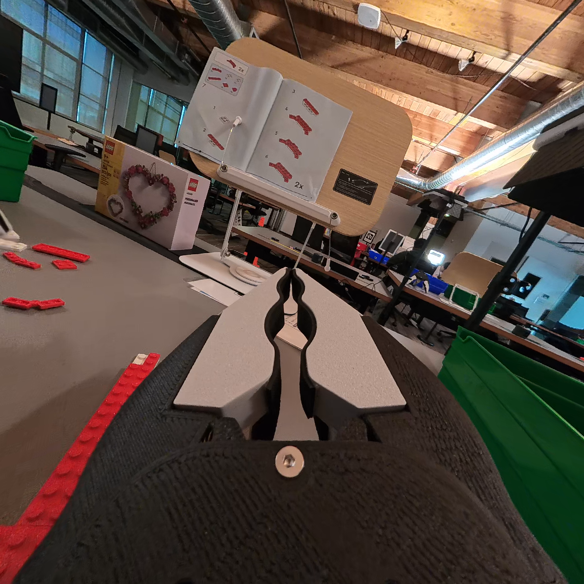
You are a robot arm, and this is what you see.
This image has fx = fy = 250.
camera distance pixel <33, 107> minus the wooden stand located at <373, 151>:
351.6cm
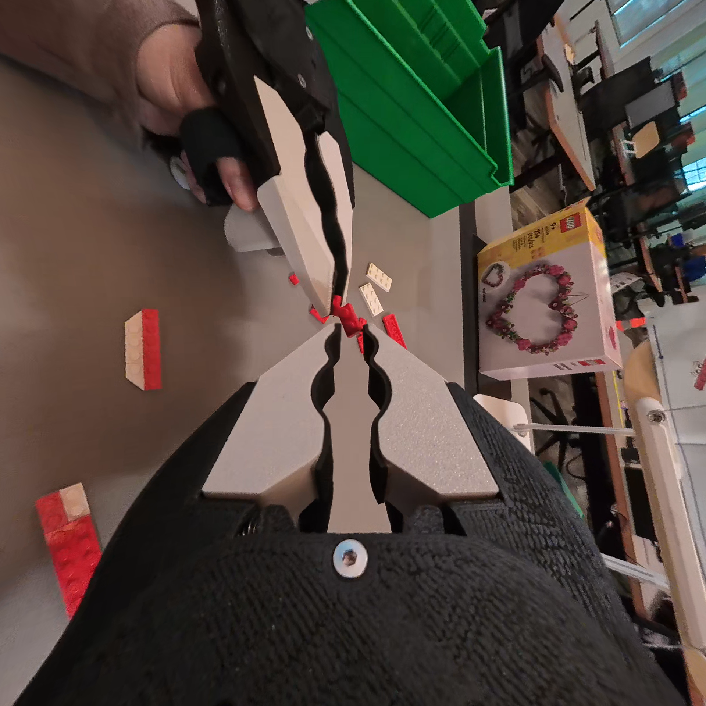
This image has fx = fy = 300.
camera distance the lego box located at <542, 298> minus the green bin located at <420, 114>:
10.7cm
